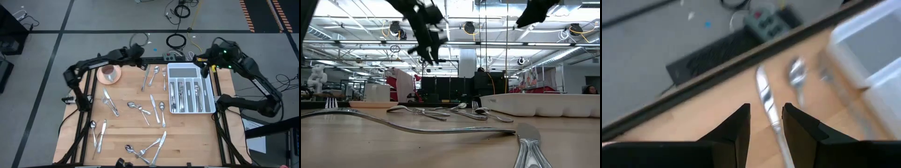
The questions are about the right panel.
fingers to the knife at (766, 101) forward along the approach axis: 0.16 m
